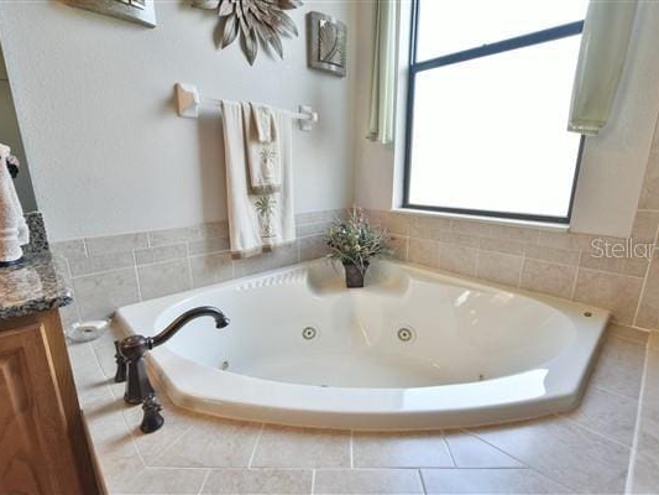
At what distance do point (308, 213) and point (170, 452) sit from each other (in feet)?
4.70

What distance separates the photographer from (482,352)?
1.49m

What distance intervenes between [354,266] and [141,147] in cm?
118

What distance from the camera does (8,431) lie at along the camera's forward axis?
635 mm

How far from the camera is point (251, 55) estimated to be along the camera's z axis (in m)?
1.52

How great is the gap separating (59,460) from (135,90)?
1246mm

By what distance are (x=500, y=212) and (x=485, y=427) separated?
1.20 meters

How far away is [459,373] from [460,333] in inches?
7.7

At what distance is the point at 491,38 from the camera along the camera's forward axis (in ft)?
5.03

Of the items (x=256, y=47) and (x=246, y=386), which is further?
(x=256, y=47)

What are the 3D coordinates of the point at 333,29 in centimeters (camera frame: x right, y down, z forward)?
(2, -126, 178)

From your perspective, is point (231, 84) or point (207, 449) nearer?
point (207, 449)

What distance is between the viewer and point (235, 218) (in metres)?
1.54

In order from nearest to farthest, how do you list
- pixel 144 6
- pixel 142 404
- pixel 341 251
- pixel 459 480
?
1. pixel 459 480
2. pixel 142 404
3. pixel 144 6
4. pixel 341 251

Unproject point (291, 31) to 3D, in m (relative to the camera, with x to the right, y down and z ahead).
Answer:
(-0.20, -1.14, 1.64)

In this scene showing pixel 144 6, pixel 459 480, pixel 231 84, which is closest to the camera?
pixel 459 480

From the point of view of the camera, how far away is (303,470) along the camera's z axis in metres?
0.65

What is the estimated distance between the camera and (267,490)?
0.61m

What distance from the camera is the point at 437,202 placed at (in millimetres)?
1908

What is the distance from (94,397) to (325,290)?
1.17 metres

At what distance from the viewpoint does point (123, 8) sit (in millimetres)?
1158

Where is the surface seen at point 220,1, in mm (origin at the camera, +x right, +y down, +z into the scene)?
(-476, -1079, 1370)

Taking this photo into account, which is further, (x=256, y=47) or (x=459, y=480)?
(x=256, y=47)
